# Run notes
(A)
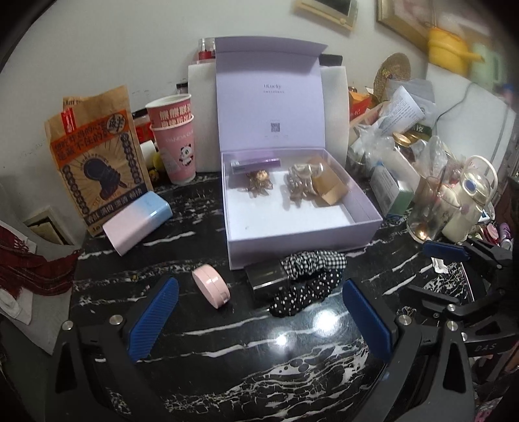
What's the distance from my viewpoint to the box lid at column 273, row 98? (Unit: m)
about 0.347 m

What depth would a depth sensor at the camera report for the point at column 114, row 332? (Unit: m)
about 0.055 m

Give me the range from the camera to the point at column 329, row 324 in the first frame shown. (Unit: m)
about 0.207 m

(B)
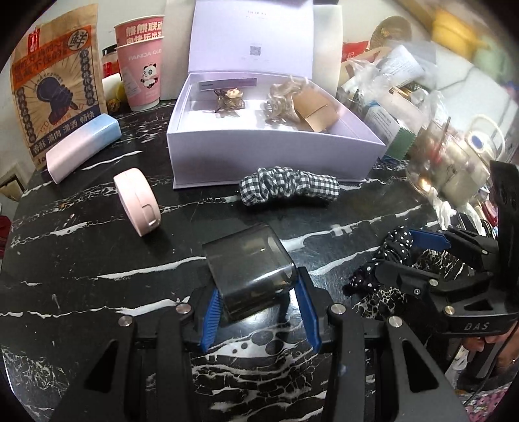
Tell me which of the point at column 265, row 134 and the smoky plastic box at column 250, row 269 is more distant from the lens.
the point at column 265, row 134

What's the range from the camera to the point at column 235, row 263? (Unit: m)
about 0.109 m

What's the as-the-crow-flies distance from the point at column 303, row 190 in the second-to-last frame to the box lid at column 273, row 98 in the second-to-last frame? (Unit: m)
about 0.199 m

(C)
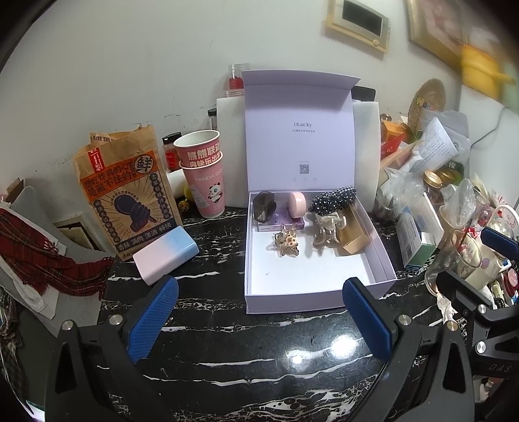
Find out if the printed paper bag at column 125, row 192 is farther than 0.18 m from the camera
yes

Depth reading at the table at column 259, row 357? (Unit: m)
about 0.223 m

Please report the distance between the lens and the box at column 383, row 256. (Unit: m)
about 0.276 m

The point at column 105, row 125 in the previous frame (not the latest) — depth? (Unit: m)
about 0.184 m

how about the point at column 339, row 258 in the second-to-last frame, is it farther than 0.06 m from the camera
yes

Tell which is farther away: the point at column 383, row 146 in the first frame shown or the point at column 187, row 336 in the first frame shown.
the point at column 383, row 146 in the first frame shown

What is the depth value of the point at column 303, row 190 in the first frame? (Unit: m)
about 0.352 m

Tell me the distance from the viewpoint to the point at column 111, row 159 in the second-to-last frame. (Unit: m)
about 0.191 m

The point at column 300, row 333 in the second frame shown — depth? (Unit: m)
about 0.119 m

